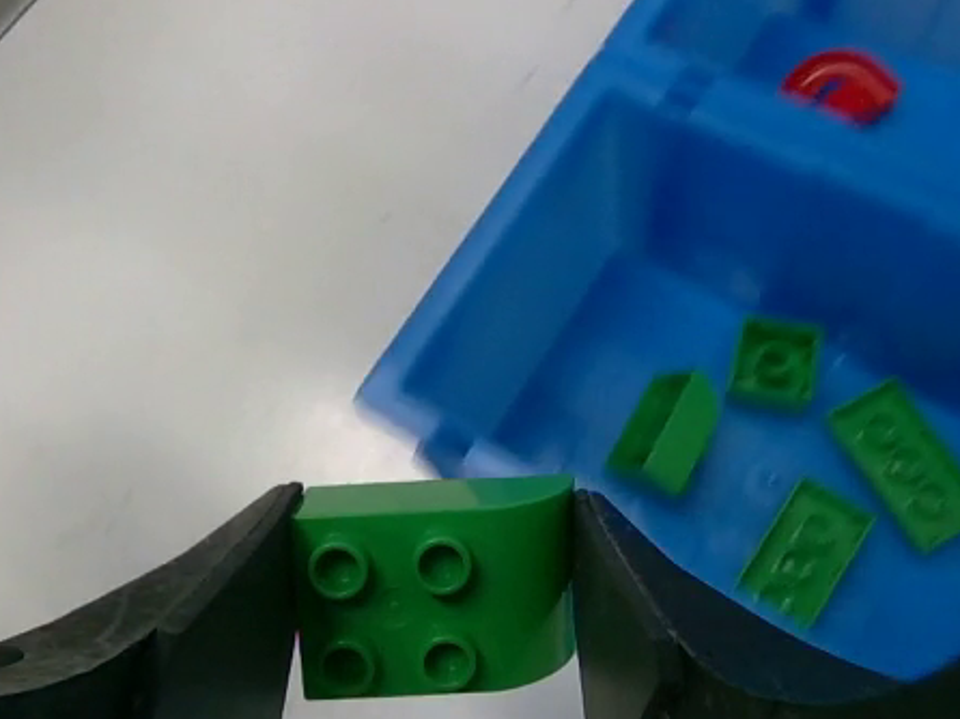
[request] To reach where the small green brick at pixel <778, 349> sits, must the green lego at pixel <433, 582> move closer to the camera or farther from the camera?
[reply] farther
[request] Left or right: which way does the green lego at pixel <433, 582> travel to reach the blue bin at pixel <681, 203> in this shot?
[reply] right
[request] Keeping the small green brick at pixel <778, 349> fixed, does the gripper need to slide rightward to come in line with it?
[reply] yes
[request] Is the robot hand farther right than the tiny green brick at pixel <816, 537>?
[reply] no
